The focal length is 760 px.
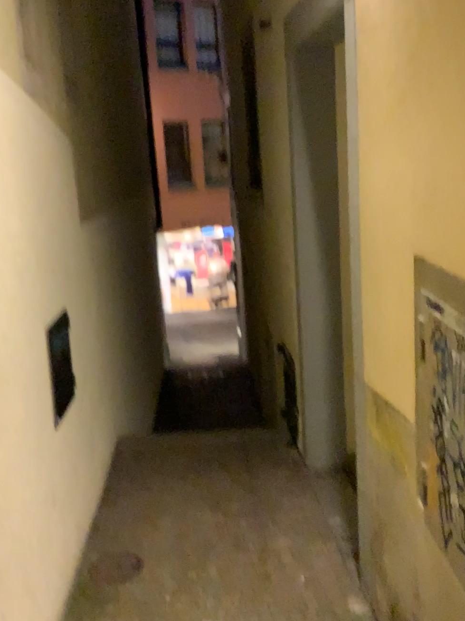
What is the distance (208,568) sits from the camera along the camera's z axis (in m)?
3.89

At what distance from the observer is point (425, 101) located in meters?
2.03

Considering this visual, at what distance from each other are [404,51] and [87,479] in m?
3.13

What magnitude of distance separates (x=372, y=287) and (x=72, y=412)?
2.09 m

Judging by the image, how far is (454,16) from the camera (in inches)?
70.5

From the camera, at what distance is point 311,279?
15.1 feet

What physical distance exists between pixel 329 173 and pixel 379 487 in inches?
83.8

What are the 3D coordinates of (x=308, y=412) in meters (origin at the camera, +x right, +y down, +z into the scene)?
(0.47, 0.63, 4.70)

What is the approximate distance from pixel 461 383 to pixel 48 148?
273 centimetres

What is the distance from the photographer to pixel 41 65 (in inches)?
149

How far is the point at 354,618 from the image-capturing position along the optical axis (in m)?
3.31

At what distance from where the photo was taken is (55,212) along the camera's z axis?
4.06m

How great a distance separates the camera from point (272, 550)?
4030 millimetres

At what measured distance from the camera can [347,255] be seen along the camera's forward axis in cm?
371

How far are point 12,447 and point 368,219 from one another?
1606 mm

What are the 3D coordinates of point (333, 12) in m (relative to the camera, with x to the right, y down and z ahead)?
(0.49, -1.45, 3.72)

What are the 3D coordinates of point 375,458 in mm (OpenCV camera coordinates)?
(579, 596, 3055)

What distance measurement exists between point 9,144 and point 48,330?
94cm
